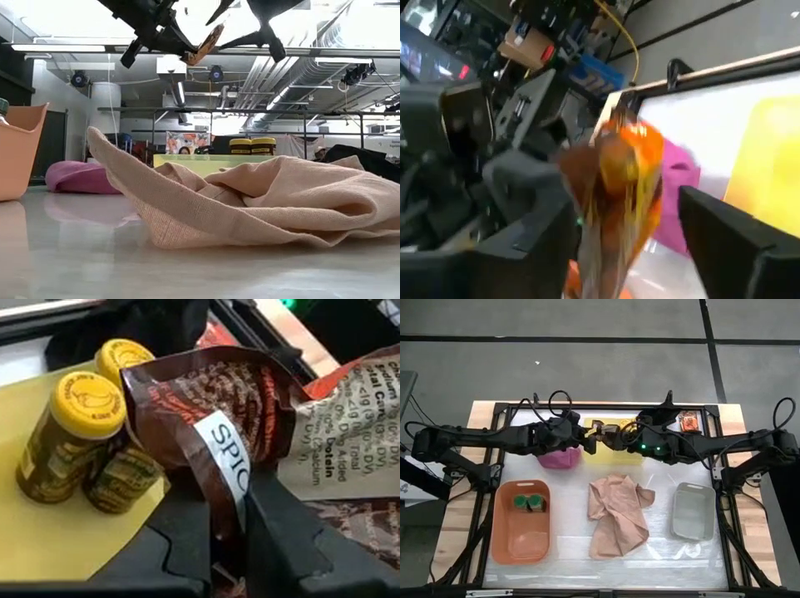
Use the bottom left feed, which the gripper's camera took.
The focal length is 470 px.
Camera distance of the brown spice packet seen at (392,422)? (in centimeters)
11.2 cm
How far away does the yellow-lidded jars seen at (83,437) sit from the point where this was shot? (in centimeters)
29.0 cm
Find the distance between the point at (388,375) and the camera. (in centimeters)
11.3 cm
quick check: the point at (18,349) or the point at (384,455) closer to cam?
the point at (384,455)
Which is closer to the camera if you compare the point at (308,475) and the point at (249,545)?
the point at (249,545)
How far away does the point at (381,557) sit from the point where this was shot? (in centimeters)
11.5 cm
